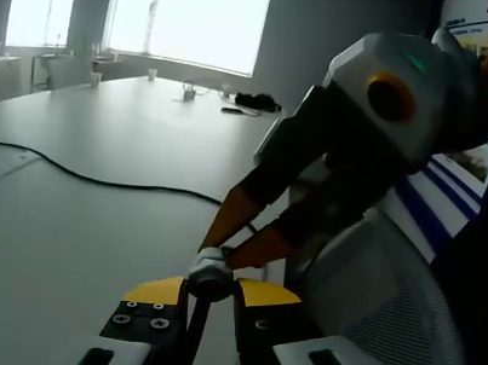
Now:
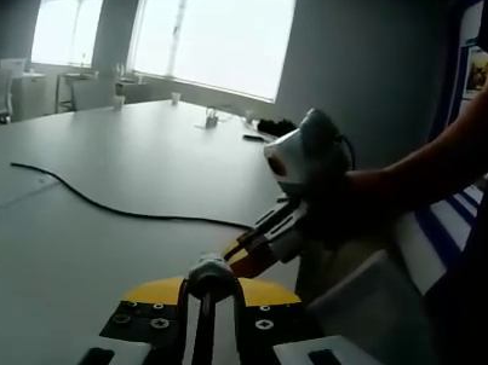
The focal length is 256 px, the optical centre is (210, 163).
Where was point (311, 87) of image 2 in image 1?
[289, 62]
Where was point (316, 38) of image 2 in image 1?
[294, 14]
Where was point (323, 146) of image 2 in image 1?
moved
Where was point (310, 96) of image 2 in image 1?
[288, 70]
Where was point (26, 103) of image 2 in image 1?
[1, 85]
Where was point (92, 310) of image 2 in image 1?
[81, 283]
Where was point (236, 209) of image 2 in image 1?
[219, 177]
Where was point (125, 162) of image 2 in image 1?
[105, 135]
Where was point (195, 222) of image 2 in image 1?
[179, 191]
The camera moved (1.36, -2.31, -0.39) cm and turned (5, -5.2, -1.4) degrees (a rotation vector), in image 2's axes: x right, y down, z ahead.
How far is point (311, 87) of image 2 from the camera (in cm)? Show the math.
Same point in image 1: (289, 62)
Lens distortion: too large to triangulate
Depth by eye ≈ 214.9 cm
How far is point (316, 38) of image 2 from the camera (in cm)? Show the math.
Same point in image 1: (294, 14)
Lens distortion: too large to triangulate
Depth by eye ≈ 200.4 cm
